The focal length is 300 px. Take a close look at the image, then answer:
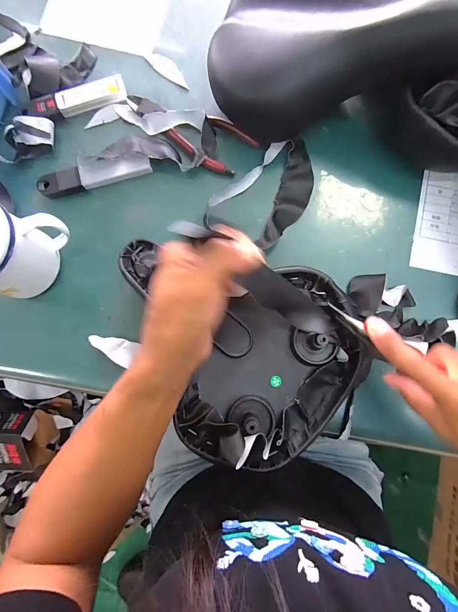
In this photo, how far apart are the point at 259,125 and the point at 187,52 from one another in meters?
0.15

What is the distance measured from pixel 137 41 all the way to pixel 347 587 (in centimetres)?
55.0

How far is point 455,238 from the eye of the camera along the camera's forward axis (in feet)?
1.06

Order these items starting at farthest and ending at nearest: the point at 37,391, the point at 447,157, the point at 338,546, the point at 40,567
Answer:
the point at 37,391
the point at 447,157
the point at 40,567
the point at 338,546

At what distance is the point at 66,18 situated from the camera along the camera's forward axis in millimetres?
376

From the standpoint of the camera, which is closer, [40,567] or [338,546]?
[338,546]

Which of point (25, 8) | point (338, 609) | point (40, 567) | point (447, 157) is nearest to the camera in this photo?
point (338, 609)

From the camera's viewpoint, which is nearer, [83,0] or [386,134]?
[386,134]

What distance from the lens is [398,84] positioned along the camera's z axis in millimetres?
310

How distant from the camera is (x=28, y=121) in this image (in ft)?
1.11

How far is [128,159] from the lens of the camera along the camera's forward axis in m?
0.33

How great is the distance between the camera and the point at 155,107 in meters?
0.34

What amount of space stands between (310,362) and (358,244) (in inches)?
6.07

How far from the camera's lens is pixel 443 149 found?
1.035ft

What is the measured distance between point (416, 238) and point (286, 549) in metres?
0.32

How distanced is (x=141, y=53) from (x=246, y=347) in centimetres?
38.2

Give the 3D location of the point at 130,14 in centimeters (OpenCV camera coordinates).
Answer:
(-12.5, -36.9, 37.5)

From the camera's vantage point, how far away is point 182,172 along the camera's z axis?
34.2 cm

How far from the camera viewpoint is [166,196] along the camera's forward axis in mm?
345

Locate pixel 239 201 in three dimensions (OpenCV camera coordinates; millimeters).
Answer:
(12, -117, 333)

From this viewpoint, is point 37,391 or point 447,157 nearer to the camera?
point 447,157

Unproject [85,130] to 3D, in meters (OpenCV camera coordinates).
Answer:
(-0.174, -0.212, 0.358)

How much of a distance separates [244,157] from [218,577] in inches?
14.48
